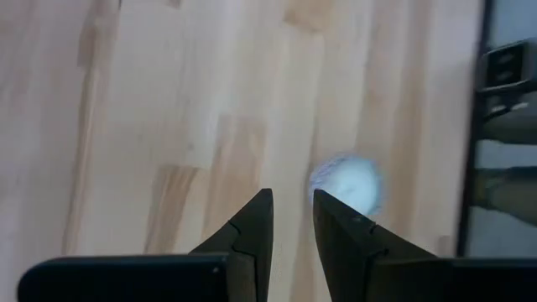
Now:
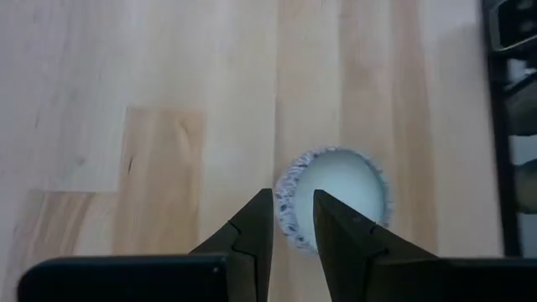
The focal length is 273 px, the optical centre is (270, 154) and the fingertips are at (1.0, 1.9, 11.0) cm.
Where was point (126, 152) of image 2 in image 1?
[217, 144]
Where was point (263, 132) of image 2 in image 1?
[303, 140]
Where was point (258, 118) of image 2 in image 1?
[301, 129]
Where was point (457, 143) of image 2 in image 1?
[439, 154]
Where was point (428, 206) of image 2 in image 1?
[409, 203]
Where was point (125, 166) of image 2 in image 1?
[216, 153]
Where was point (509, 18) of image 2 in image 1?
[491, 67]
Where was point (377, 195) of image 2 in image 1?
[375, 194]
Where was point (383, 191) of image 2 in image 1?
[379, 190]
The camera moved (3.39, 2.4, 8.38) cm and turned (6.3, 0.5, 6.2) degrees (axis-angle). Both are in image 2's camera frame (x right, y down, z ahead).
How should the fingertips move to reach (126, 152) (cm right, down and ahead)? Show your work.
In image 1: (217, 144)
Lens distortion: small
With the camera's turn undone = (217, 144) rotated by (-6.3, -0.5, -6.2) degrees = (215, 180)
Disparity in x = 215 − 126 = 89 px
Pixels from centre = 215 − 270 = -55 px
Depth = (focal length × move right − pixels from centre × move ahead) / disparity = (273 × 3.39 − (-55) × 8.38) / 89 = (925.47 − (-460.9)) / 89 = 1386.37 / 89 = 15.6 cm
Right of the camera = (x − centre x) × depth / focal length = (126 − 270) × 15.6 / 273 = -8.2 cm
Down from the camera = (y − centre y) × depth / focal length = (152 − 154) × 15.6 / 273 = -0.1 cm
From the fingertips = (right, down, depth) − fingertips = (-8.2, -0.1, 15.6) − (1.0, 1.9, 11.0) = (-9.2, -2.0, 4.6) cm
Would the fingertips close on that exact spot? no
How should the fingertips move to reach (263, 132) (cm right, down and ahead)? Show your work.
In image 1: (303, 140)
Lens distortion: small
With the camera's turn undone = (303, 140) rotated by (-6.3, -0.5, -6.2) degrees = (300, 167)
Disparity in x = 300 − 263 = 37 px
Pixels from centre = 300 − 270 = 30 px
Depth = (focal length × move right − pixels from centre × move ahead) / disparity = (273 × 3.39 − 30 × 8.38) / 37 = (925.47 − 251.4) / 37 = 674.07 / 37 = 18.2 cm
Right of the camera = (x − centre x) × depth / focal length = (263 − 270) × 18.2 / 273 = -0.5 cm
Down from the camera = (y − centre y) × depth / focal length = (132 − 154) × 18.2 / 273 = -1.5 cm
From the fingertips = (right, down, depth) − fingertips = (-0.5, -1.5, 18.2) − (1.0, 1.9, 11.0) = (-1.5, -3.4, 7.2) cm
Would the fingertips close on that exact spot? no
